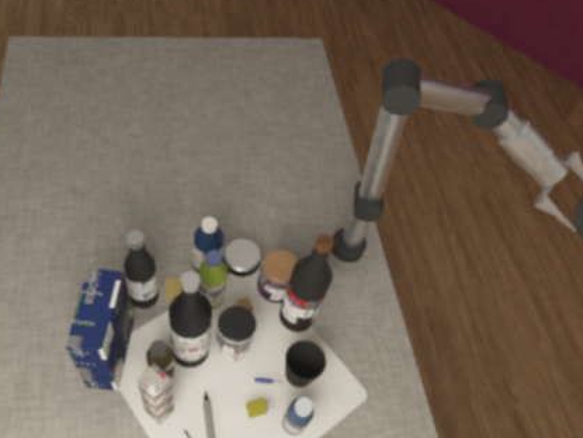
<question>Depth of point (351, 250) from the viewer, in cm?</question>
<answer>123.6</answer>
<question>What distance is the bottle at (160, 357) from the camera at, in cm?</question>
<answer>93.7</answer>
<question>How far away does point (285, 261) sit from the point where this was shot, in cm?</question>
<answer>111.6</answer>
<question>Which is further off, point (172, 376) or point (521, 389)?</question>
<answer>point (521, 389)</answer>
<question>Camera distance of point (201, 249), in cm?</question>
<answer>109.2</answer>
